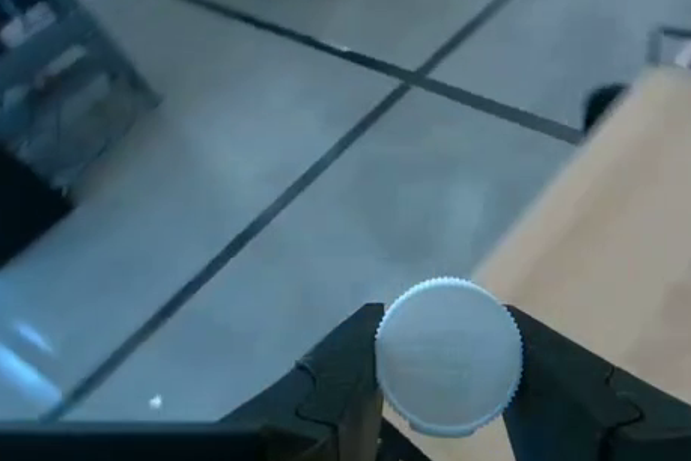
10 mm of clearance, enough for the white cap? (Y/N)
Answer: N
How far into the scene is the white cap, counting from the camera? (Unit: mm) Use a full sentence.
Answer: The white cap is at a depth of 86 mm.
